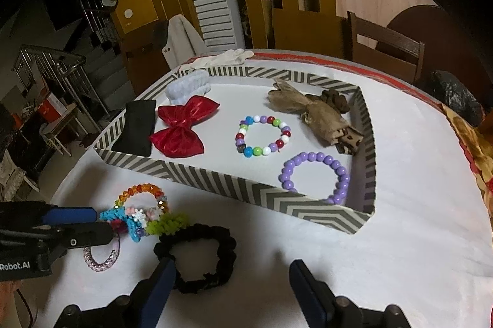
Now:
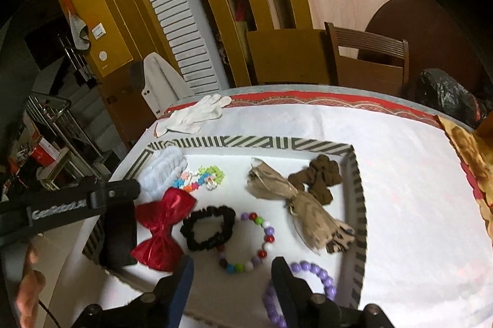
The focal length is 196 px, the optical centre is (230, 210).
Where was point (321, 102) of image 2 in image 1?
[334, 67]
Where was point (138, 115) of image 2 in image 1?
[153, 74]
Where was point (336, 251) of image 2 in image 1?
[346, 152]
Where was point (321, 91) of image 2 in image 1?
[335, 61]
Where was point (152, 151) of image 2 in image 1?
[176, 78]
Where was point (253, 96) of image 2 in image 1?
[273, 55]
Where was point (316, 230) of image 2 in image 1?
[330, 124]
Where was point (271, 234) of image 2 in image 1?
[288, 131]
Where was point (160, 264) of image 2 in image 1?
[175, 150]
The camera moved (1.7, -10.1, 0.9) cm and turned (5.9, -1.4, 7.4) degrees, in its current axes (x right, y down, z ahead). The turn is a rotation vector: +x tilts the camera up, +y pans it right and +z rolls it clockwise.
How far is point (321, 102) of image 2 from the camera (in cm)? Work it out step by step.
Match in image 1: (334, 67)
Lens distortion: too large to triangulate
Depth: about 33.3 cm
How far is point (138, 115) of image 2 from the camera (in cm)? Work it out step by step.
Match in image 1: (153, 74)
Lens distortion: too large to triangulate
Depth: about 88.5 cm
